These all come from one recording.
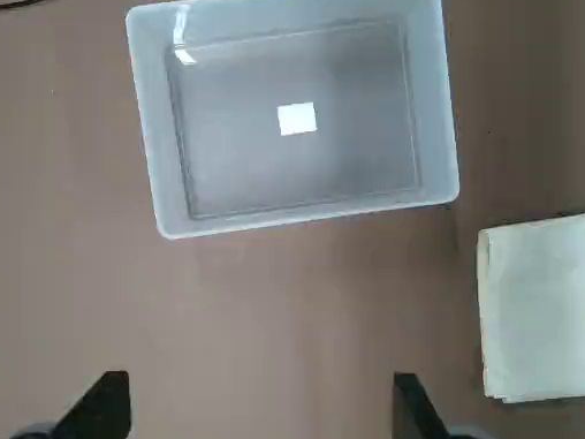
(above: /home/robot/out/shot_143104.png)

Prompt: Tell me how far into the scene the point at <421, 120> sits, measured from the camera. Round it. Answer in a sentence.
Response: The range from the camera to the point at <421, 120> is 55 centimeters.

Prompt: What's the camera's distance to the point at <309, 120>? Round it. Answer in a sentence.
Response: In camera coordinates, the point at <309, 120> has a depth of 57 centimeters.

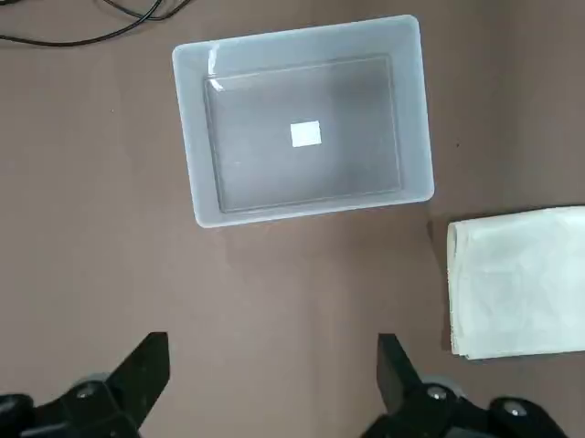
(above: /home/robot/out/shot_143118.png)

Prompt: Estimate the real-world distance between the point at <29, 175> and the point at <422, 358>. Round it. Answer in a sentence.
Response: The segment joining the point at <29, 175> and the point at <422, 358> has a length of 72 centimeters.

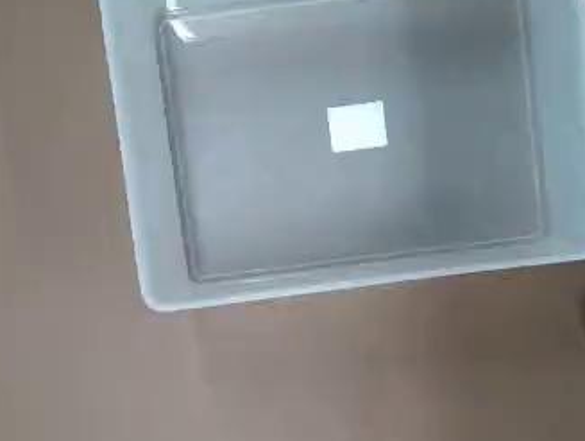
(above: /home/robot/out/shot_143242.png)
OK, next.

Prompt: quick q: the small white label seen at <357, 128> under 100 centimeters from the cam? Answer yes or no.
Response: yes

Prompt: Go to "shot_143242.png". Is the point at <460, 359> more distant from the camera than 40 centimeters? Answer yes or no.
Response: yes

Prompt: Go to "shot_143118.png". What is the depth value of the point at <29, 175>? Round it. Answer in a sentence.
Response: Seen from the camera, the point at <29, 175> lies at a depth of 58 centimeters.

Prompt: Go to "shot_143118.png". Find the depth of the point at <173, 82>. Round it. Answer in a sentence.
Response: The camera is separated from the point at <173, 82> by 56 centimeters.

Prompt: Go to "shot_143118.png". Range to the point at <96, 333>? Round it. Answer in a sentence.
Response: The photo places the point at <96, 333> at a depth of 60 centimeters.

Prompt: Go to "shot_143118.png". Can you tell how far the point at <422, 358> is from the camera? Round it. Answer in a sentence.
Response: In camera coordinates, the point at <422, 358> has a depth of 59 centimeters.

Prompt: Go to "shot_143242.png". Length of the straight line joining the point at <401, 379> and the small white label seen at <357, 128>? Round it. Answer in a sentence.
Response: From the point at <401, 379> to the small white label seen at <357, 128> it is 21 centimeters.

